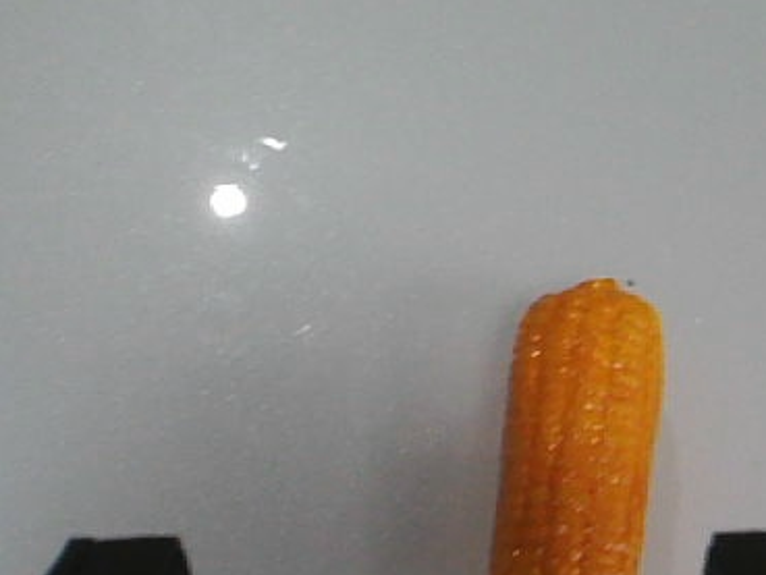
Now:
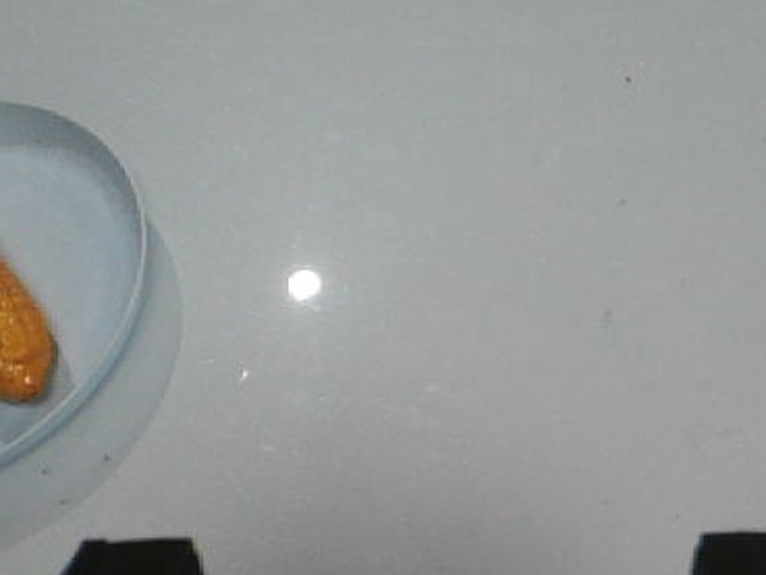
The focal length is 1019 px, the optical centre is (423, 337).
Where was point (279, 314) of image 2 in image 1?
hidden
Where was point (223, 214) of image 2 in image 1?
[64, 398]
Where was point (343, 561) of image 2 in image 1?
out of view
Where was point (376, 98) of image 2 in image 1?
[296, 253]
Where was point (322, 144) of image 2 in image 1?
[215, 311]
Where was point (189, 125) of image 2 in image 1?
[37, 252]
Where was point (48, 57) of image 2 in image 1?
out of view
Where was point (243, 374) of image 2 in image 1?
out of view
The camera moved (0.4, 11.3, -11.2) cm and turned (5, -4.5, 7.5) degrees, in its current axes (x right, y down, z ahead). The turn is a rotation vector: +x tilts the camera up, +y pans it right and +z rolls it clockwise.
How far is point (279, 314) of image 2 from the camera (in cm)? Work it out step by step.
Match in image 1: hidden, so can't triangulate
Depth ≈ 41.1 cm
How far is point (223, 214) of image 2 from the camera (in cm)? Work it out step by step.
Match in image 1: (64, 398)
Lens distortion: small
Without the rotation = (64, 398) rotated by (-5, 4.5, -7.5) degrees = (165, 526)
Parallax in y = 526 − 214 = 312 px
Pixels from centre = 526 − 337 = 189 px
Depth = (focal length × move down − pixels from centre × move ahead) ÷ parallax = (1019 × 11.3 − 189 × (-11.2)) ÷ 312 = (11514.7 − (-2116.8)) ÷ 312 = 13631.5 ÷ 312 = 43.7 cm
